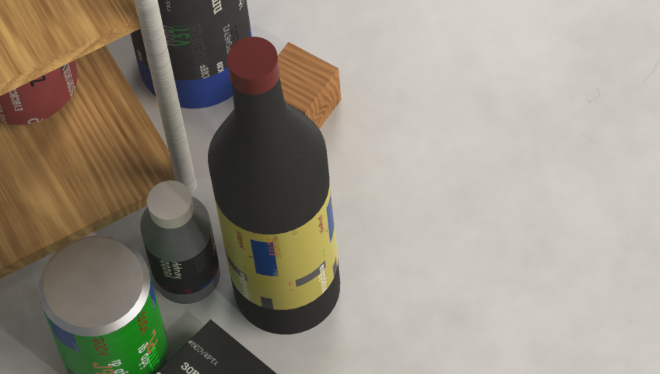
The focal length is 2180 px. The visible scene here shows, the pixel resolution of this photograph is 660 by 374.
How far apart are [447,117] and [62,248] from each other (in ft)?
1.059

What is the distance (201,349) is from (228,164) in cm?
18.7

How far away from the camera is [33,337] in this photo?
1.540m

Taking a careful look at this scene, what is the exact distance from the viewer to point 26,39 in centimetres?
139.0

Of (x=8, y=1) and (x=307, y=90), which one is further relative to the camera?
(x=307, y=90)

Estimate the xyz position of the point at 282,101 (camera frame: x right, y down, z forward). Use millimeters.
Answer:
(-29, -52, 1325)

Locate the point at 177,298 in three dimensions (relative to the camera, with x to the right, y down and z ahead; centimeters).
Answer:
(-10.8, 7.8, 154.0)

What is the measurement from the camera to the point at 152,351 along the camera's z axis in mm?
1485

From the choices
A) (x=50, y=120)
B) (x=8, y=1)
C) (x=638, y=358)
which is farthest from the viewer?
(x=50, y=120)

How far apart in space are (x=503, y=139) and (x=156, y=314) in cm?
30.1

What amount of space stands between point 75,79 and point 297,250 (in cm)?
27.8

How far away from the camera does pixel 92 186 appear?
158.3 cm

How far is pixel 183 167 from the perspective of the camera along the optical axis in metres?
1.557

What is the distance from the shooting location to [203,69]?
62.24 inches

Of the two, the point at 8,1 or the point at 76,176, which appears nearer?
the point at 8,1

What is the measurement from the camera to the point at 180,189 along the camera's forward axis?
1467mm

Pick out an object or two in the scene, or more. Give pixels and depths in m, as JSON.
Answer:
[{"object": "can", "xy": [103, 308], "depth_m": 1.425}]

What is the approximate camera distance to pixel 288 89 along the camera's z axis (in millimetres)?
1578
